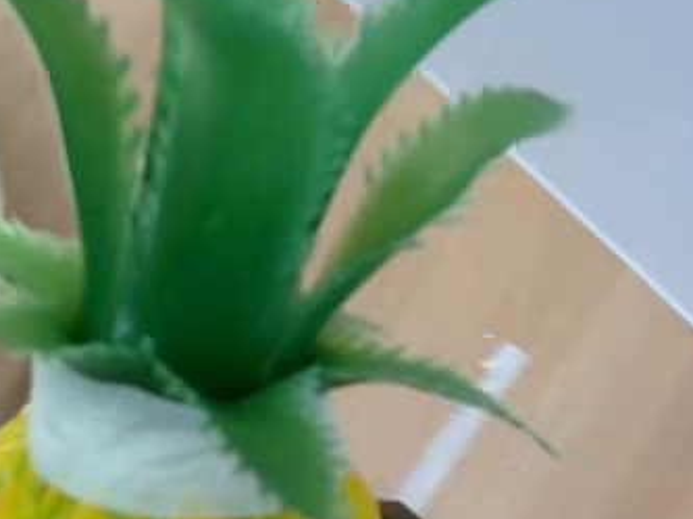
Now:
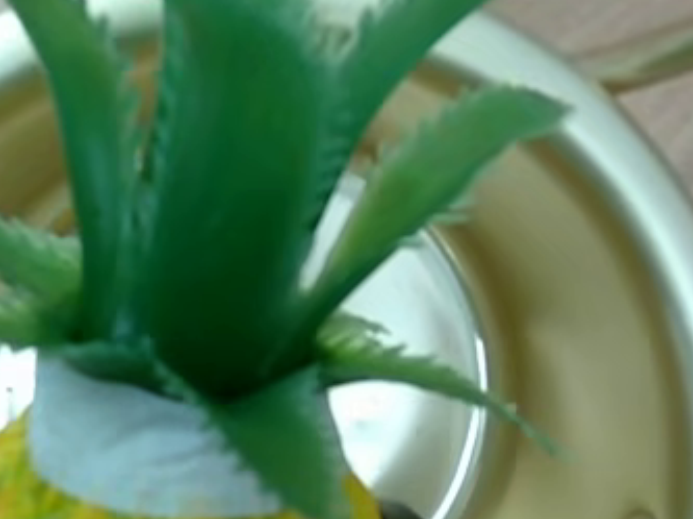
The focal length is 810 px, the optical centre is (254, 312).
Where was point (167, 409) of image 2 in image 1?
moved
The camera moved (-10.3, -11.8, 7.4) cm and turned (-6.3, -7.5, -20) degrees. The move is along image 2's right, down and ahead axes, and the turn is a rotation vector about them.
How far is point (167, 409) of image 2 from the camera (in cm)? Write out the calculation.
In image 1: it moved, so can't triangulate
Depth ≈ 9.0 cm
